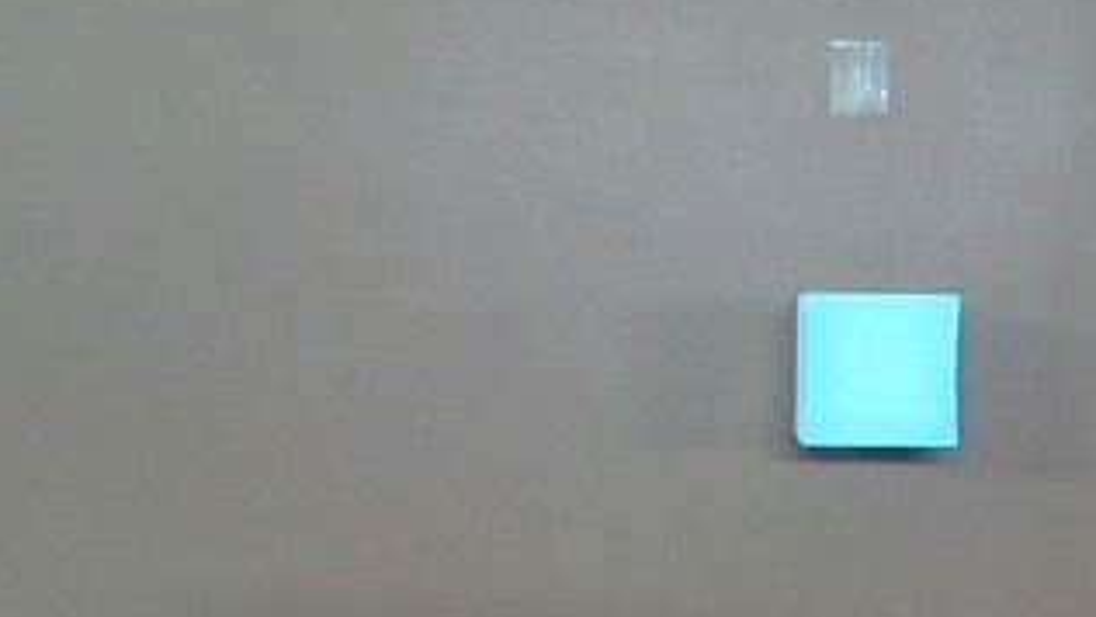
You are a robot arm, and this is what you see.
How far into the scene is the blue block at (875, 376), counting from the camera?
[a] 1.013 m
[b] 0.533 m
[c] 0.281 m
b

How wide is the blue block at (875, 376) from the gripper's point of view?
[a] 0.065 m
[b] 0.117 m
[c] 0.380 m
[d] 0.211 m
a

